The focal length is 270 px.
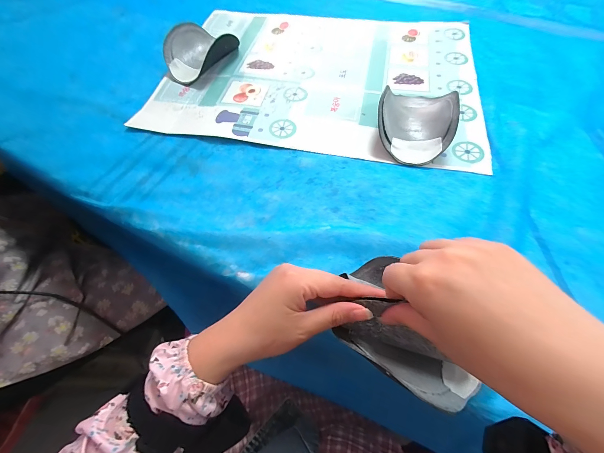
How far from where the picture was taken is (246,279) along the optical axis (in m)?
0.293

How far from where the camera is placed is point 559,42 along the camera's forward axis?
0.498m

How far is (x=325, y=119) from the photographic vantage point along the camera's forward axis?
0.412m

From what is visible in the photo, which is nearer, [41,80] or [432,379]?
[432,379]

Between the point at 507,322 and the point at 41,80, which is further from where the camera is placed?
the point at 41,80

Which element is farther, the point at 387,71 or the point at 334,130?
the point at 387,71

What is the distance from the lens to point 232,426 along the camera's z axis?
0.247 metres

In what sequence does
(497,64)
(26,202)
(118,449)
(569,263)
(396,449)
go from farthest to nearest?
(26,202) → (497,64) → (396,449) → (569,263) → (118,449)

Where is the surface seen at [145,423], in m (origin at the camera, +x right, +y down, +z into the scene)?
(-0.122, 0.154, 0.211)

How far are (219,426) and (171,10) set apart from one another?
80.6cm

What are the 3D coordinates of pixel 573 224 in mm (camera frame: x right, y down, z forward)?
(314, -3, 312)

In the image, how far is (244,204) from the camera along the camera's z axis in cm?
34.0

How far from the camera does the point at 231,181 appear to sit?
36.0 cm

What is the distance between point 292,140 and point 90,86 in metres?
0.389

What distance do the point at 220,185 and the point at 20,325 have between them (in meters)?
0.447

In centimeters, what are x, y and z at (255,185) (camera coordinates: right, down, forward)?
(-6.2, -5.4, 35.7)

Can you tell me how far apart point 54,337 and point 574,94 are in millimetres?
930

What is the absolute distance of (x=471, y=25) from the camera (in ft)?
1.701

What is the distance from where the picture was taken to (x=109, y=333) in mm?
502

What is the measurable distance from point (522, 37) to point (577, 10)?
0.578ft

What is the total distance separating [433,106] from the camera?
1.293 ft

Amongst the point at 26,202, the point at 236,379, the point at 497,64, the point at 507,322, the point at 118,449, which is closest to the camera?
the point at 507,322

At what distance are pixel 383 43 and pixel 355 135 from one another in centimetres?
25.0
